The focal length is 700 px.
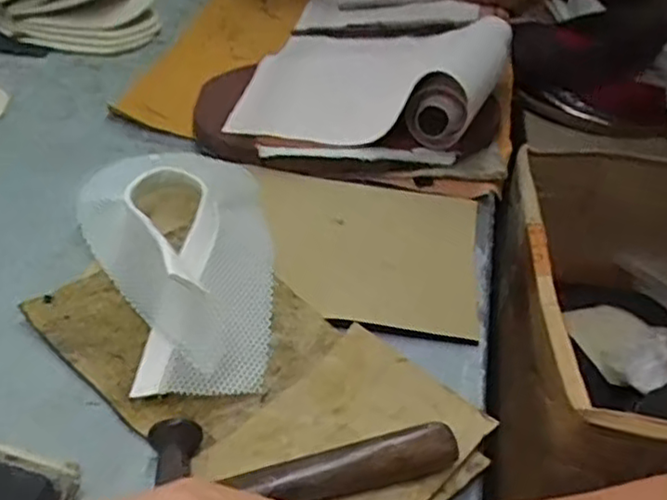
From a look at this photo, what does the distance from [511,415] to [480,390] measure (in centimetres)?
11.4

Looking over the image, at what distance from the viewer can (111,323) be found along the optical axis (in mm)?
493

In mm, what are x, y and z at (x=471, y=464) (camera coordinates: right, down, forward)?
(83, 129, 421)

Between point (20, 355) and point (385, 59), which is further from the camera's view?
point (385, 59)

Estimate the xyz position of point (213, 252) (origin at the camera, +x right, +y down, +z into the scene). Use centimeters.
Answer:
(-9.2, 0.2, 53.6)

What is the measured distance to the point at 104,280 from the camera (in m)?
0.526

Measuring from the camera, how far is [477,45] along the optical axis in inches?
34.10

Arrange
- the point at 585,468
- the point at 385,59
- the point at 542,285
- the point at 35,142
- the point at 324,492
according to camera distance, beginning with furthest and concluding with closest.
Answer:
1. the point at 385,59
2. the point at 35,142
3. the point at 542,285
4. the point at 585,468
5. the point at 324,492

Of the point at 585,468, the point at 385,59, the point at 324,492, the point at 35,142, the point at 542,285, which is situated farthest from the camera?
the point at 385,59

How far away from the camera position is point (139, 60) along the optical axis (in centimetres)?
85.3

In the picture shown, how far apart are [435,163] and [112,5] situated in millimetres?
514

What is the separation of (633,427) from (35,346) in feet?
1.298

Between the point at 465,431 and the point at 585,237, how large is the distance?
0.412 m

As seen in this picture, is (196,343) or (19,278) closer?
(196,343)

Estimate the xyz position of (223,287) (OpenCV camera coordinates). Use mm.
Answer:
(-80, 27, 509)

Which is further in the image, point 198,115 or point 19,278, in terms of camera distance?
point 198,115

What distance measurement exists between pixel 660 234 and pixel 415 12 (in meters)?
0.598

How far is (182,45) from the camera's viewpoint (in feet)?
2.899

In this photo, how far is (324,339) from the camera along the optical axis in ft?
1.606

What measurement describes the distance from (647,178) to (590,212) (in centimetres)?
6.8

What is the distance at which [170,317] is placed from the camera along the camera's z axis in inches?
19.05

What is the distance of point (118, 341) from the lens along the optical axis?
482 mm

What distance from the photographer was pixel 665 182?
2.257 feet
